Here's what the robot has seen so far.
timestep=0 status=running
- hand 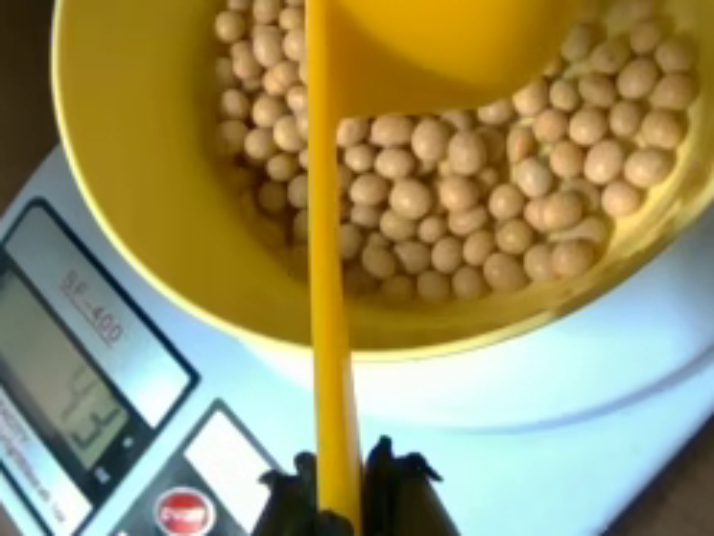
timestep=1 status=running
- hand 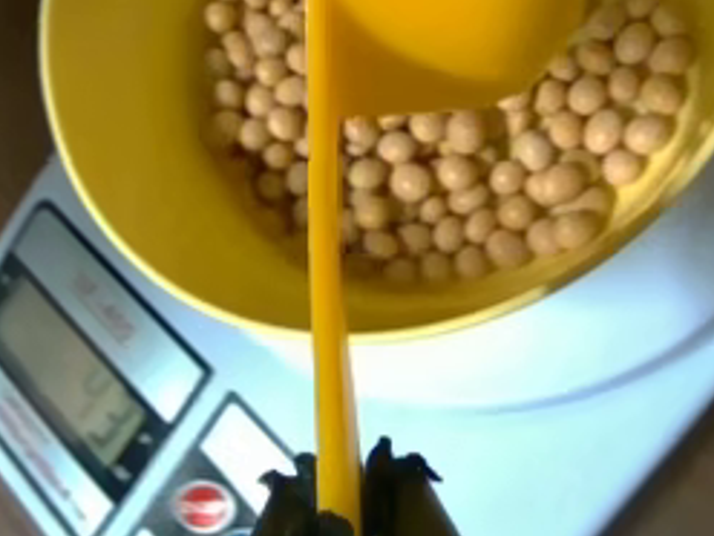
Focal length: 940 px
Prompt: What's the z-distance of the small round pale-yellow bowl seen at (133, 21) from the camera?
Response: 0.17 m.

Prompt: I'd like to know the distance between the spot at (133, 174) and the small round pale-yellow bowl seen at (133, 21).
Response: 0.03 m.

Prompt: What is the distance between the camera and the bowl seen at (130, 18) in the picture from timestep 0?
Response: 0.17 m.

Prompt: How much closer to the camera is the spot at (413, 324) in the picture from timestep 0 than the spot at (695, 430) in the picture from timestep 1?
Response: 0.03 m.

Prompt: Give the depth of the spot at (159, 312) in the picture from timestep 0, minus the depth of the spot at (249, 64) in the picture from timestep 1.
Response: 0.04 m.

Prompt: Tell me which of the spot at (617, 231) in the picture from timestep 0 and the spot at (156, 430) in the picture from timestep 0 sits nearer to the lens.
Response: The spot at (617, 231) in the picture from timestep 0.

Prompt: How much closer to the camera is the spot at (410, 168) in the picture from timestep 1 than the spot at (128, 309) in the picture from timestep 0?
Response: 0.05 m.

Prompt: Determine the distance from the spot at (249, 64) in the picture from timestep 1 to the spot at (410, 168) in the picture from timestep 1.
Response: 0.04 m.

